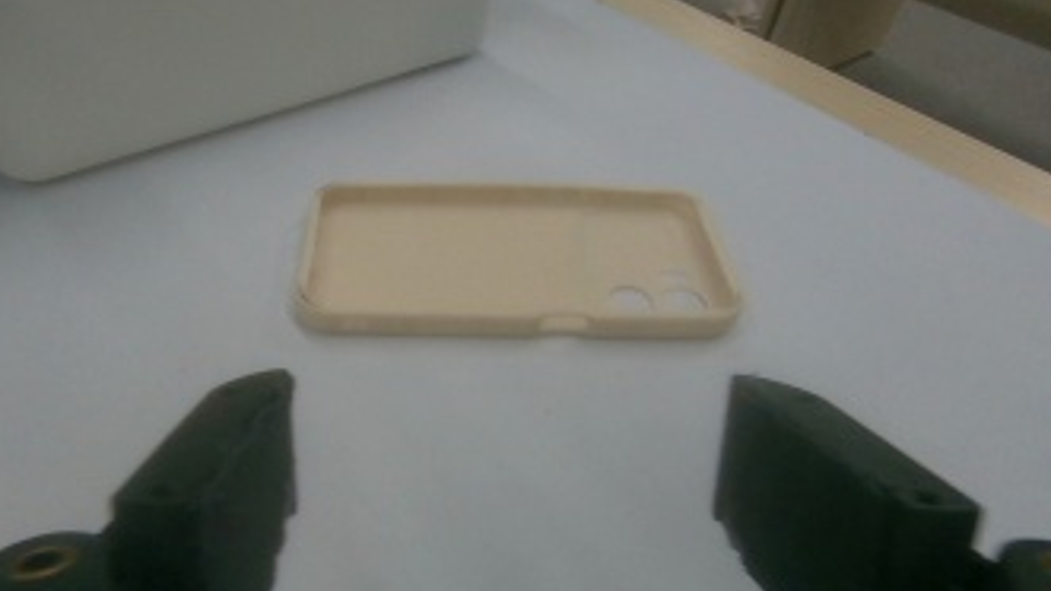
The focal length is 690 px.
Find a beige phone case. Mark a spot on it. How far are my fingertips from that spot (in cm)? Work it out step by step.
Where the fingertips would meet: at (497, 422), depth ≈ 11.2 cm
Beige phone case: at (433, 258), depth ≈ 27.9 cm
Forward = object depth − fingertip depth = 27.9 − 11.2 = 16.7 cm
Right of the fingertips ≈ -1.2 cm
Down from the fingertips ≈ -5.4 cm
Distance = √(forward² + right² + down²) = √(16.7² + (-1.2)² + (-5.4)²) = 17.6 cm
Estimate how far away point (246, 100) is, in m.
0.325
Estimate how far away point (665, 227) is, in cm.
29.8
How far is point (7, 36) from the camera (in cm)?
25.2
